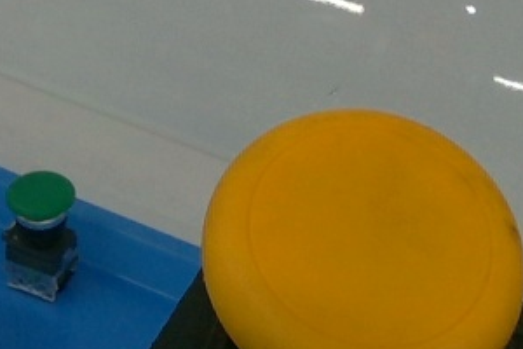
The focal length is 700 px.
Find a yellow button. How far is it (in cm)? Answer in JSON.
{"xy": [361, 252], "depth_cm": 7.2}
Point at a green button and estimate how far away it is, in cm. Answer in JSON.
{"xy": [40, 198], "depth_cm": 39.0}
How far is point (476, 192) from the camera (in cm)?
7.9
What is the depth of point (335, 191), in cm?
7.7
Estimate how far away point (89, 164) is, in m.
0.539
